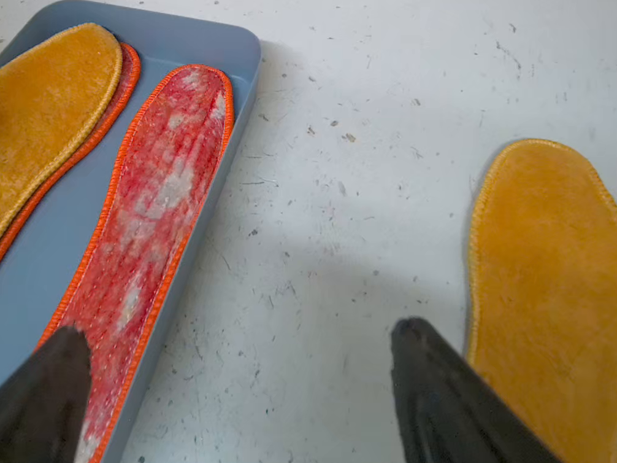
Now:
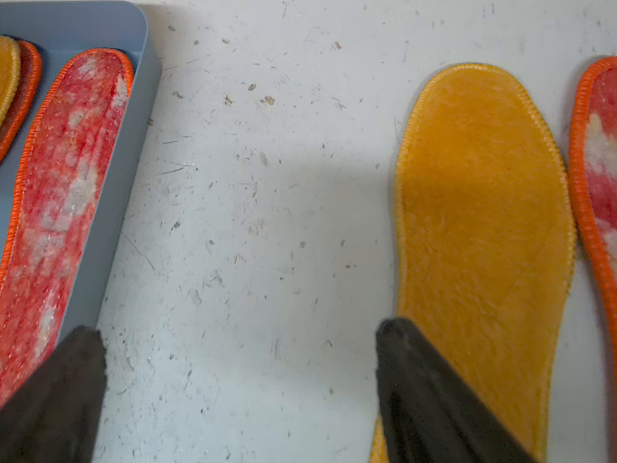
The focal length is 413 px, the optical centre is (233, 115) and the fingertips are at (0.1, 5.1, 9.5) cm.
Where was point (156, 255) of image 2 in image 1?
[232, 256]
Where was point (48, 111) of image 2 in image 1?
[151, 109]
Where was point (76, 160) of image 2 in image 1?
[173, 158]
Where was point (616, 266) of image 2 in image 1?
out of view
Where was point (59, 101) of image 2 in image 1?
[161, 103]
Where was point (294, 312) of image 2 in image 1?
[364, 334]
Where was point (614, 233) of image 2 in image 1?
out of view
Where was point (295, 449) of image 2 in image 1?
out of view
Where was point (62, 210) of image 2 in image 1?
[155, 200]
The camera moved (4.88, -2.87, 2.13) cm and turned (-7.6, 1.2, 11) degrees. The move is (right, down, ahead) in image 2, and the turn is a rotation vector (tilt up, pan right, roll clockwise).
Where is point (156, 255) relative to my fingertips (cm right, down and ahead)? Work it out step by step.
Same point in image 1: (232, 256)
Lens distortion: small
Without the rotation = (232, 256) rotated by (7.6, -1.2, -11) degrees = (244, 196)
Parallax in x = 244 - 156 = 88 px
Pixels from centre = 244 - 233 = 11 px
Depth = (focal length * move right - pixels from centre * move ahead) / parallax = (413 * 4.88 - 11 * 2.13) / 88 = (2015.44 - 23.43) / 88 = 1992.01 / 88 = 22.6 cm
Right of the camera ≈ -4.2 cm
Down from the camera ≈ 7.2 cm
From the fingertips = (right, down, depth) - fingertips = (-4.2, 7.2, 22.6) - (0.1, 5.1, 9.5) = (-4.3, 2.1, 13.1) cm
Between the fingers? no
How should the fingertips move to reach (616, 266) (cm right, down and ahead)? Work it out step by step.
Same point in image 1: out of view, so can't triangulate
Depth by eye ≈ 17.8 cm
Right of the camera ≈ 16.5 cm
Down from the camera ≈ 6.1 cm
From the fingertips = (right, down, depth) - fingertips = (16.5, 6.1, 17.8) - (0.1, 5.1, 9.5) = (16.4, 1.0, 8.3) cm
Between the fingers? no
